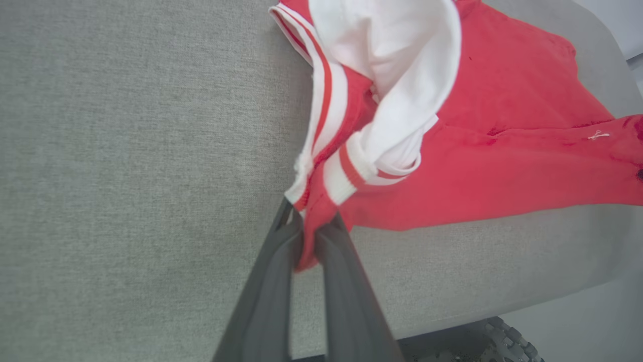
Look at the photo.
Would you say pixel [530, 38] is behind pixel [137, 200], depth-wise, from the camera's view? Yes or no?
Yes

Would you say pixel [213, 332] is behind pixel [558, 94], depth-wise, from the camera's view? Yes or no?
No

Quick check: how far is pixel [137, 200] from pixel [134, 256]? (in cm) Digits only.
3.3

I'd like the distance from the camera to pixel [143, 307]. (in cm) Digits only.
14.2

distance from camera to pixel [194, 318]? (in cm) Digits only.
14.9

